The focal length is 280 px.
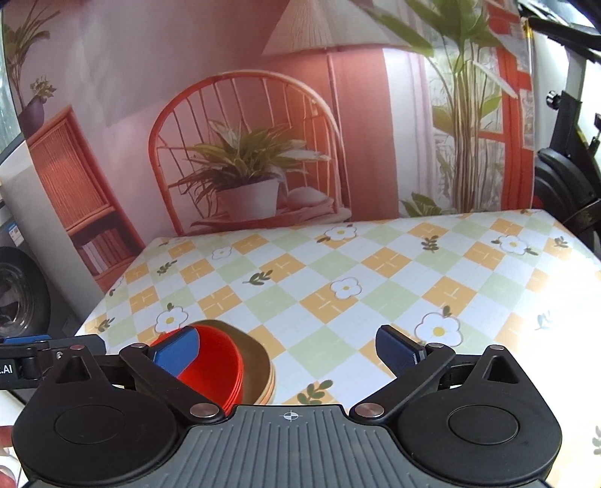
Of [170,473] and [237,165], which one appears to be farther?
[237,165]

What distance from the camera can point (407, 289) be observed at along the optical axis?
337mm

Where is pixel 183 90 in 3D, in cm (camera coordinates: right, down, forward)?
(-19.9, -32.6, 43.3)

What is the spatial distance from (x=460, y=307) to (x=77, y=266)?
1418 mm

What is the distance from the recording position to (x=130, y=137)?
482mm

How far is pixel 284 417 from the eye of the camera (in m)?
0.06

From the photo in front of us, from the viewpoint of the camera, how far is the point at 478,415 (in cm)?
4.6

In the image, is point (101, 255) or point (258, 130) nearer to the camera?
point (258, 130)

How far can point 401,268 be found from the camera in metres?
0.37

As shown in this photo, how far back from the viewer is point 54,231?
940 mm

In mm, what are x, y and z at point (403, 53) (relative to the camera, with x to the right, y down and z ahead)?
(217, -394, 387)

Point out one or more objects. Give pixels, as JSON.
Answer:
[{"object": "olive bowl", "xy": [255, 357]}]

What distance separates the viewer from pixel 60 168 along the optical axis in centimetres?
49.3

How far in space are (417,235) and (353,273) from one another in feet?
0.46

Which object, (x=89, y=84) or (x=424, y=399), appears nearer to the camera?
(x=424, y=399)

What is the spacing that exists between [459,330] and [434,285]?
0.262ft

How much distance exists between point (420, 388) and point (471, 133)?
62.3cm

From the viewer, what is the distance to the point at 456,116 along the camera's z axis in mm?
450
